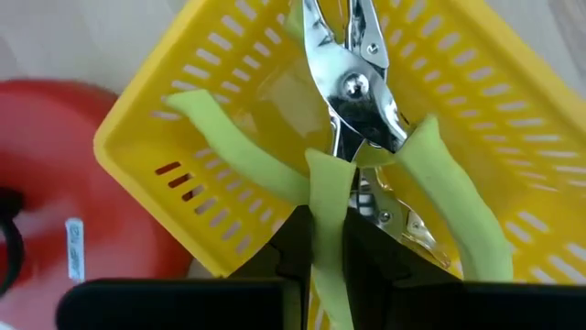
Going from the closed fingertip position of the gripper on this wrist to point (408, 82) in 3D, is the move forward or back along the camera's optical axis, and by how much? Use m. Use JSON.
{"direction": "forward", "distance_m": 0.022}

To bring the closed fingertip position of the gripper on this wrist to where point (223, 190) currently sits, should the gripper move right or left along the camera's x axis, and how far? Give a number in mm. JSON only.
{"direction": "left", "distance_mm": 41}

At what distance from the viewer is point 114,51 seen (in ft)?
0.502

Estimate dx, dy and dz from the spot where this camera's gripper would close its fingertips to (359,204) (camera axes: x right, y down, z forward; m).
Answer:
(0.014, -0.005, 0.002)

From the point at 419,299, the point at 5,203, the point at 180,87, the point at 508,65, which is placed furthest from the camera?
the point at 5,203

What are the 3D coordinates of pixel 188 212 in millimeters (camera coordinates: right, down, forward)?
(-40, 16, 110)

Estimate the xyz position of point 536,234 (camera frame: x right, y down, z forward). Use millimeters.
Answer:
(98, 27, 119)

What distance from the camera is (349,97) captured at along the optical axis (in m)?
0.097

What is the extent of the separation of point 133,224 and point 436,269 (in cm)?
13.2

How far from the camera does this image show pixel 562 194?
11.3 centimetres

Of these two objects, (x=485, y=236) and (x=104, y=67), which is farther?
(x=104, y=67)

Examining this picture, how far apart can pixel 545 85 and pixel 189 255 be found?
165mm

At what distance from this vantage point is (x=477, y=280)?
0.323 feet

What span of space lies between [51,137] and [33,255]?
0.063m

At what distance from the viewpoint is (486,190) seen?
13.3 centimetres

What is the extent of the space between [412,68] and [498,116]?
1.52 inches

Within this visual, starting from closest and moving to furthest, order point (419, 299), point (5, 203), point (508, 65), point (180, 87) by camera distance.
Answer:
1. point (419, 299)
2. point (508, 65)
3. point (180, 87)
4. point (5, 203)

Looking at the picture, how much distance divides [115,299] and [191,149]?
0.313 ft

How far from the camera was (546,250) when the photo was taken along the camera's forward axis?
0.376 feet

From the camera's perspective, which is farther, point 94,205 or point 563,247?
point 94,205

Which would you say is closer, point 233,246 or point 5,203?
point 233,246

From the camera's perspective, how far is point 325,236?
0.311ft

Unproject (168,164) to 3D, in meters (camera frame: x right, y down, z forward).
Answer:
(-0.050, -0.001, 0.115)

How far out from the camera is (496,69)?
3.49 inches

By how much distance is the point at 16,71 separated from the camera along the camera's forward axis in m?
0.165

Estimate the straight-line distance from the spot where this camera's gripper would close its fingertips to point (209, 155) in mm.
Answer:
57
